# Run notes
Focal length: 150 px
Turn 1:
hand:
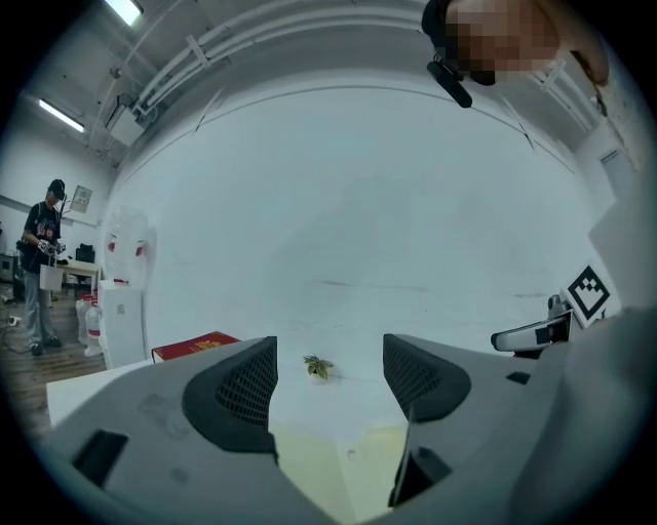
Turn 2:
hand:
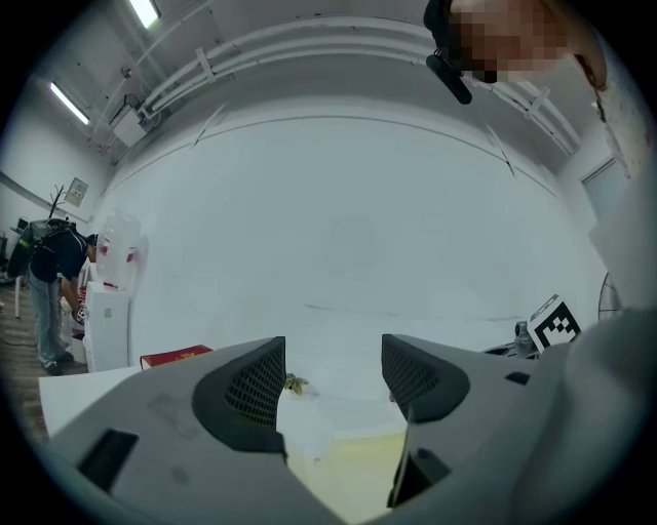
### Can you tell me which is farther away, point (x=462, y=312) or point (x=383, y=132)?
Point (x=383, y=132)

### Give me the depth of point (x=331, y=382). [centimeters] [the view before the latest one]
About 42.4cm

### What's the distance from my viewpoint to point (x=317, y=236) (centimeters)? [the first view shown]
About 50.0cm

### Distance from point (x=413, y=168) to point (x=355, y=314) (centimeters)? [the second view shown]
About 70.5cm

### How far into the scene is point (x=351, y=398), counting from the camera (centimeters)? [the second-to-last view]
About 40.7cm

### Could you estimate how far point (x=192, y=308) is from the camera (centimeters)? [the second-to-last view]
About 53.9cm

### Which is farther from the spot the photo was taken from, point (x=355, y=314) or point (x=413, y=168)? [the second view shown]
Point (x=413, y=168)

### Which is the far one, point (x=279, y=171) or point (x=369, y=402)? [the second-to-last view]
Point (x=279, y=171)

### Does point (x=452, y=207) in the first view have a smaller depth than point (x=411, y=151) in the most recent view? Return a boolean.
True

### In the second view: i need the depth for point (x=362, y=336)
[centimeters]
About 47.3cm

